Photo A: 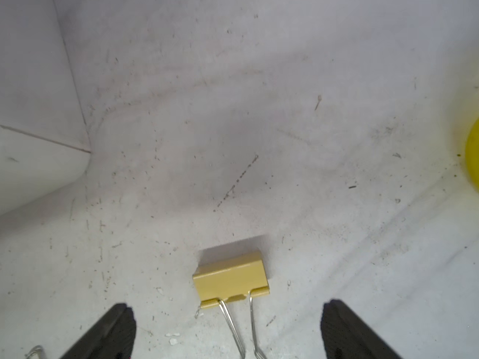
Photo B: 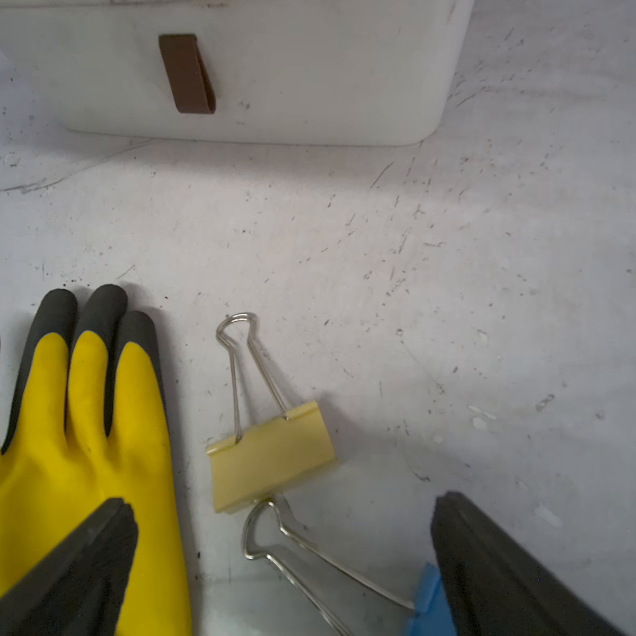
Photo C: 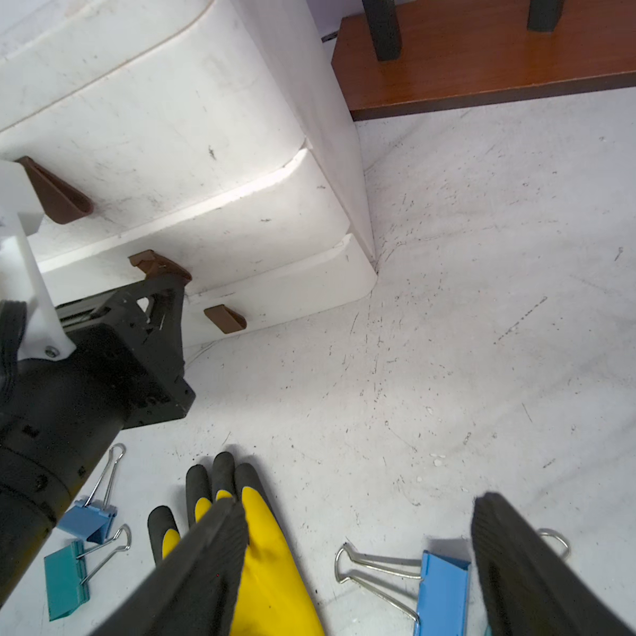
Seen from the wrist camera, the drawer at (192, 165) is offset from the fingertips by 9 centimeters to the left.
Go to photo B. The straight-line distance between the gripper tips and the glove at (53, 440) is 11 centimeters.
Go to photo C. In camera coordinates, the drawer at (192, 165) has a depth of 20 centimeters.
